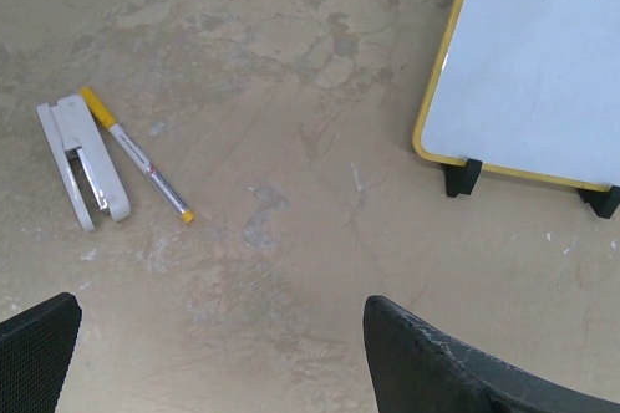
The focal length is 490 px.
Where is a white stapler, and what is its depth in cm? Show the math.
Location: (69, 125)
Endpoints: (59, 101), (104, 212)
Span in pixels = √((104 − 59)² + (212 − 101)²) = 120 px
Physical span ≈ 9.3 cm
Distance = focal length × physical span ÷ span in pixels = 490 × 9.3 ÷ 120 = 38.0 cm
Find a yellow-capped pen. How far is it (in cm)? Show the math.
Location: (96, 106)
Endpoints: (81, 89), (192, 221)
Span in pixels = √((192 − 81)² + (221 − 89)²) = 172 px
Physical span ≈ 14.2 cm
Distance = focal length × physical span ÷ span in pixels = 490 × 14.2 ÷ 172 = 40.5 cm
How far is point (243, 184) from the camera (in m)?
0.413
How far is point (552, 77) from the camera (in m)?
0.400
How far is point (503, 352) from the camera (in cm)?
42.4
